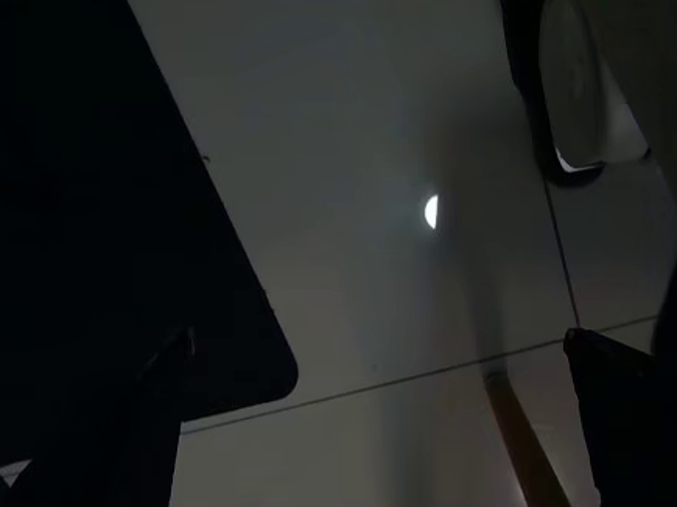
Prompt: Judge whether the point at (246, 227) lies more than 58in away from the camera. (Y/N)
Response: N

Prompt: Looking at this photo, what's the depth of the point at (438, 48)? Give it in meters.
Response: It's roughly 0.564m from the lens.

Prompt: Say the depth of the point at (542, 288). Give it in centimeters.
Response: It's 66.3cm away.

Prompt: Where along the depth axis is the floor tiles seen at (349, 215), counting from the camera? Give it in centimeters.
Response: That's 63.9cm.

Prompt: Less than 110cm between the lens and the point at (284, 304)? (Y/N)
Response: Y

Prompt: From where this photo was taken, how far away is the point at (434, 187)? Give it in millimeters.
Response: It's 621mm away.

